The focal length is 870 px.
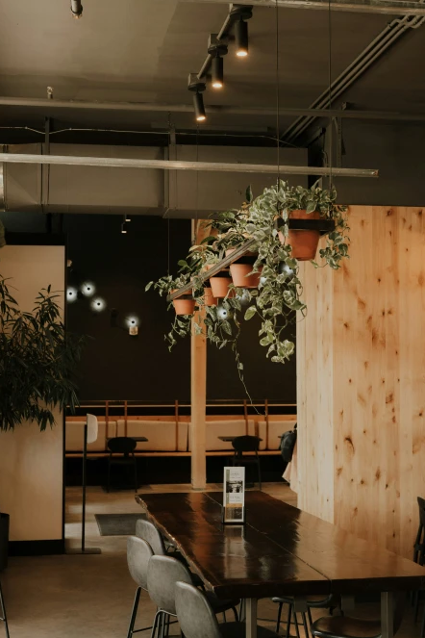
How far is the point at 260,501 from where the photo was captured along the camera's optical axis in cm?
579

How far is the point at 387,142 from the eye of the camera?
7158 mm

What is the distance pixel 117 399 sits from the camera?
14.1m

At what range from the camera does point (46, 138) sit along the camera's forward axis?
7.02 m

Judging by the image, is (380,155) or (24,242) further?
(24,242)

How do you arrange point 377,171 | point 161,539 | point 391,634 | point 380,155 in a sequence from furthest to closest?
point 380,155 → point 377,171 → point 161,539 → point 391,634

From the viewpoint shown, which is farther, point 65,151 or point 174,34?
point 65,151

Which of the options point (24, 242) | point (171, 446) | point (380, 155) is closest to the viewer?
point (380, 155)

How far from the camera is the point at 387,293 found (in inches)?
270

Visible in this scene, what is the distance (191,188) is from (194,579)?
3388mm

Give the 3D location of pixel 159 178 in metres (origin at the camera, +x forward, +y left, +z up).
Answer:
(7.30, 0.45, 1.19)

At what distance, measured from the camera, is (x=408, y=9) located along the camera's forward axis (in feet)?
12.7

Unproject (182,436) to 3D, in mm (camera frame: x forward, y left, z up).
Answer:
(13520, 470, -1822)

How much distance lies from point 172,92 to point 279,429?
8032 mm

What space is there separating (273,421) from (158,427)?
1890 millimetres

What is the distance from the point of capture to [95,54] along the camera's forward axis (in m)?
5.72

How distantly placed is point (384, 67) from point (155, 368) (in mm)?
9038

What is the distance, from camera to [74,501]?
37.7 ft

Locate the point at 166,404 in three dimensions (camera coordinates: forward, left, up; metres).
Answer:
(14.15, 0.74, -1.39)

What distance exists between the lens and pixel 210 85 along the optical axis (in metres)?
6.30

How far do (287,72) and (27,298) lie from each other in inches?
143

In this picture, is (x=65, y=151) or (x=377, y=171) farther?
(x=65, y=151)

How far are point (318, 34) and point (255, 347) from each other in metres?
9.57
